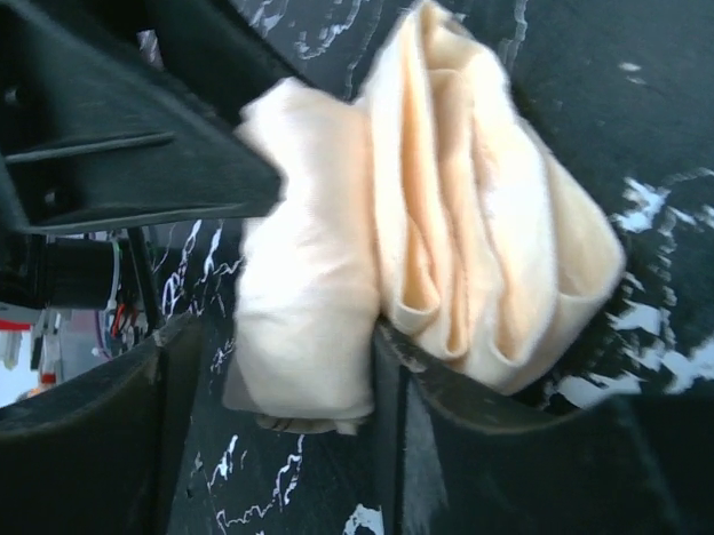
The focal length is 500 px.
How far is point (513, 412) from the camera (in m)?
0.072
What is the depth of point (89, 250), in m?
0.410
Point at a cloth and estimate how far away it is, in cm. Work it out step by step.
Position in the image: (435, 209)
Edge pixels: (235, 334), (547, 149)
Span in pixels = sqrt((547 - 235)**2 + (334 - 149)**2) = 363 px
Physical span ~ 8.8 cm
Distance from the camera = focal length * physical span / span in pixels = 500 * 8.8 / 363 = 12.1 cm
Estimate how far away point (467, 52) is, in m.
0.126
